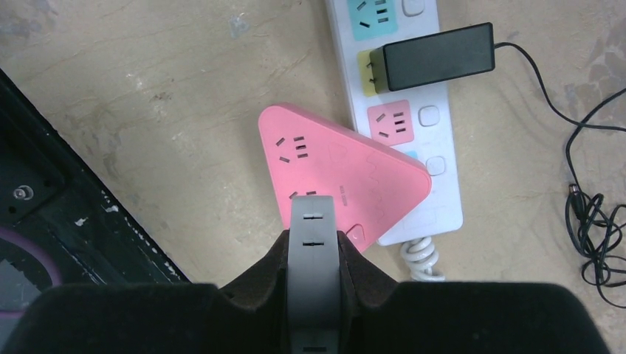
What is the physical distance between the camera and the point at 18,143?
0.27 metres

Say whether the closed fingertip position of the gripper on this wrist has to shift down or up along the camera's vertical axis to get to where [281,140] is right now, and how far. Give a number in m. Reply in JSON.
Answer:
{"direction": "up", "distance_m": 0.056}

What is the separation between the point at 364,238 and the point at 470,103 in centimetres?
15.7

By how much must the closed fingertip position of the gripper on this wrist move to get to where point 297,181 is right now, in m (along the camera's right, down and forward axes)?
(-0.015, -0.026, 0.092)

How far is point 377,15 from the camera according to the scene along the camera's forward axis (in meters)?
0.24

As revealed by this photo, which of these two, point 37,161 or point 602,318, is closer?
point 37,161

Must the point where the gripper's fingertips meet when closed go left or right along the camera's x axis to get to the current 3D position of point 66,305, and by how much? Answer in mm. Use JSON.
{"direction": "left", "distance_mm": 24}

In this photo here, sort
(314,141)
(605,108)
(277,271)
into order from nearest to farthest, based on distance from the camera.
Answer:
(277,271) < (314,141) < (605,108)

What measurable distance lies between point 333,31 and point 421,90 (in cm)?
8.4

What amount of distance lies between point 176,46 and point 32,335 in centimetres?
28.1

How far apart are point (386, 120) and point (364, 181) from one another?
2.23 inches

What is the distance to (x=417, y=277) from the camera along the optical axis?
29.1 cm

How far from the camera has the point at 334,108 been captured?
0.920ft

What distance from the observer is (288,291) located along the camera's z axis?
0.261 ft

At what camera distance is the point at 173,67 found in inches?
10.52

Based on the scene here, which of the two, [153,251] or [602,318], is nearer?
[153,251]

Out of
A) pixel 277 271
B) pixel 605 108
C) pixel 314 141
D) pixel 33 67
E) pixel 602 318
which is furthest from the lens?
pixel 602 318

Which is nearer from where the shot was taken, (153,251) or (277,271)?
(277,271)

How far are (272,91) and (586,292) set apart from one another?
1.241ft

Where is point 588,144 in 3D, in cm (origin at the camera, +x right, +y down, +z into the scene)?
(25.3, -3.5, 29.7)

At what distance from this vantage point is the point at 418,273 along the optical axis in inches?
11.37

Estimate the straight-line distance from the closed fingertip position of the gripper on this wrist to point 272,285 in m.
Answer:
0.07

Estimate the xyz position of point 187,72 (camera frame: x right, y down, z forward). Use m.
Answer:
(-0.111, -0.092, 0.269)

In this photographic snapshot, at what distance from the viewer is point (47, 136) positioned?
271mm

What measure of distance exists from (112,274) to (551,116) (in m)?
0.43

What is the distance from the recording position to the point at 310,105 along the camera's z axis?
279 mm

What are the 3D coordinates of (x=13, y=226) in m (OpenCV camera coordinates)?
(-0.270, 0.039, 0.281)
